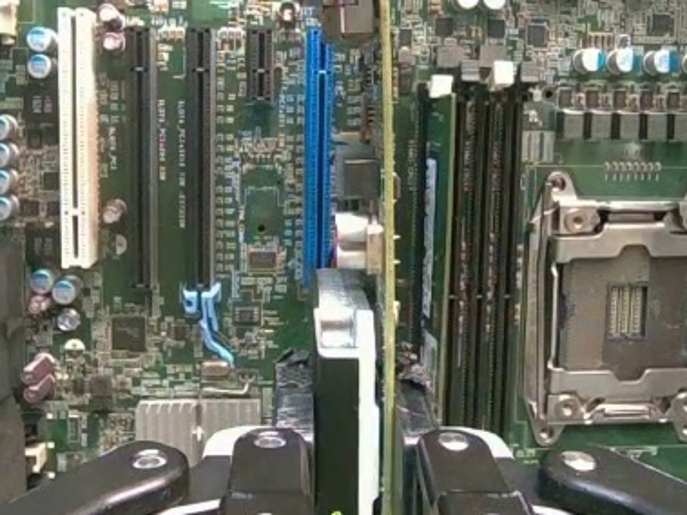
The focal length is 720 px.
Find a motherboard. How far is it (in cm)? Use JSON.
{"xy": [595, 68], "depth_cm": 25.0}
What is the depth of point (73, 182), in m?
0.24
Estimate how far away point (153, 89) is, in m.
0.25
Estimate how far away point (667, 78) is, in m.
0.26
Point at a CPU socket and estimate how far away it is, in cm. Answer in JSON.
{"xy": [628, 274], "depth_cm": 26.2}
